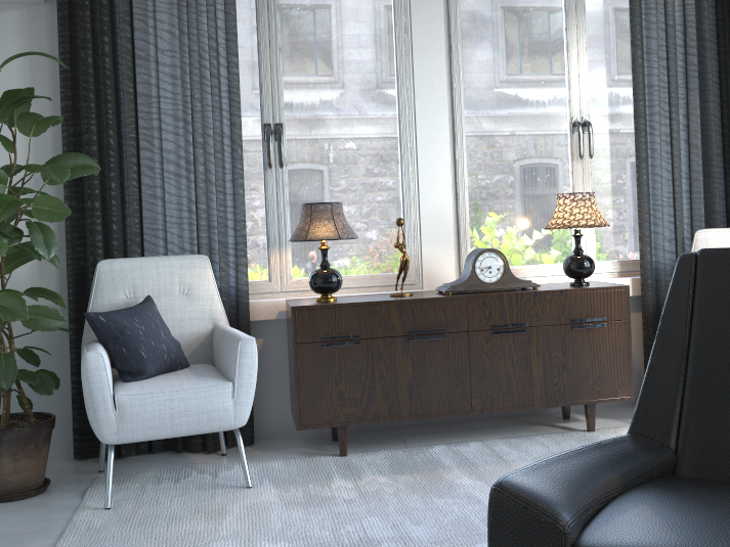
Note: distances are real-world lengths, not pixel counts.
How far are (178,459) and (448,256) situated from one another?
4.74 ft

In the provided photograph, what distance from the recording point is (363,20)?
158 inches

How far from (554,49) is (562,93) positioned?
21cm

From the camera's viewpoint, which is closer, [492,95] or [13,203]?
[13,203]

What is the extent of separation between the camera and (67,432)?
12.8ft

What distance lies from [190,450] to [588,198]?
195 centimetres

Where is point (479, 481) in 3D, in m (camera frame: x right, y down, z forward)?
(0.40, 0.72, 3.16)

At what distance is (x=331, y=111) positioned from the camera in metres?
4.02

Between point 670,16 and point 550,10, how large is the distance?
0.55 meters

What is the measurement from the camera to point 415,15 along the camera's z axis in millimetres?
4033

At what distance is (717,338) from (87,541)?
1917mm

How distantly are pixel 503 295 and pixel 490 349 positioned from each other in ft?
0.72

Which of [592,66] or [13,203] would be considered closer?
[13,203]

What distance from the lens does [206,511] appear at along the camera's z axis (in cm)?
302

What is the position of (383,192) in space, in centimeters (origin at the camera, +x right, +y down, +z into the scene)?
(8, -36, 407)

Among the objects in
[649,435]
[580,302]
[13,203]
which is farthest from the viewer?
[580,302]

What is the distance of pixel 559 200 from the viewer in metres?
3.78

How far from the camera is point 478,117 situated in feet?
13.5

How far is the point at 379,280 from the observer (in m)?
4.06

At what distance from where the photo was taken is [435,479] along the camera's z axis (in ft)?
10.6

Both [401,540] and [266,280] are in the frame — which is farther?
[266,280]

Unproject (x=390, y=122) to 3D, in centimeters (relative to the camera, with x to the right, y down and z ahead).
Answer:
(12, -68, 406)

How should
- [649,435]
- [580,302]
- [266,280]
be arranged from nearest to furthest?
1. [649,435]
2. [580,302]
3. [266,280]
